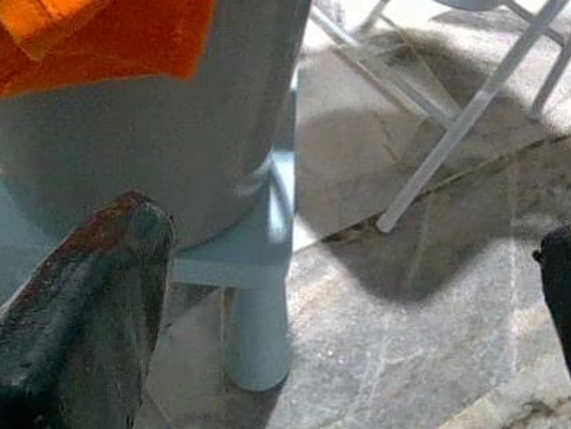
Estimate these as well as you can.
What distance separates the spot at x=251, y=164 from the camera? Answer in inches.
~19.6 inches

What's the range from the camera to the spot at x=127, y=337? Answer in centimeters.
~8.1 centimeters

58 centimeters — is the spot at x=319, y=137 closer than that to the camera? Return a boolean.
false

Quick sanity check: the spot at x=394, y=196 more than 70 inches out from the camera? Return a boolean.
false

